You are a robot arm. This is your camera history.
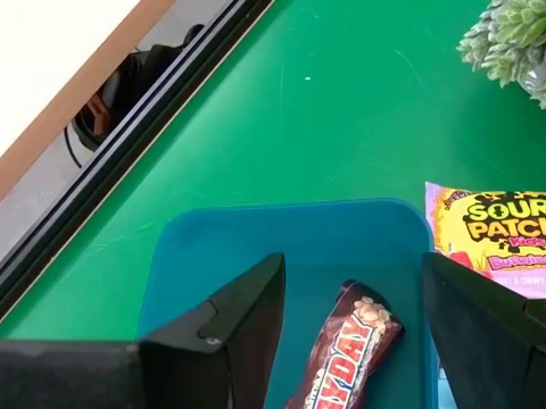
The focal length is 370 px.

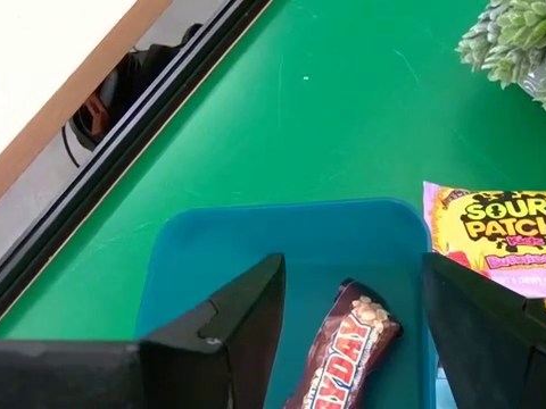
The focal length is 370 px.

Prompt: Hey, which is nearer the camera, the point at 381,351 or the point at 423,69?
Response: the point at 381,351

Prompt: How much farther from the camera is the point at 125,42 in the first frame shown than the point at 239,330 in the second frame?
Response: 308 mm

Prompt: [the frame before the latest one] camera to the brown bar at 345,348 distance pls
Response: 166 mm

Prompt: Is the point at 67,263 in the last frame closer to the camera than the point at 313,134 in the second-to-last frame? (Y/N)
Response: N

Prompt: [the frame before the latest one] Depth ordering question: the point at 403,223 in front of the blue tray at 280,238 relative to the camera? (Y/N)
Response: Y

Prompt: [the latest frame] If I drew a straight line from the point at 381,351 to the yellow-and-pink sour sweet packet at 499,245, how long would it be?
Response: 71 mm

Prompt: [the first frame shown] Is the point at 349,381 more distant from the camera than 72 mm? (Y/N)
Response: Y

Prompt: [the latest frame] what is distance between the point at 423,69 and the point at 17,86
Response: 385 mm

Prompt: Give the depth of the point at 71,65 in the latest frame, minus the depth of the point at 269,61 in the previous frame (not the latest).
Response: 69 mm

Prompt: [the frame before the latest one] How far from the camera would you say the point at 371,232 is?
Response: 175 mm

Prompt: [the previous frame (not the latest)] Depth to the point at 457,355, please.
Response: 79 mm

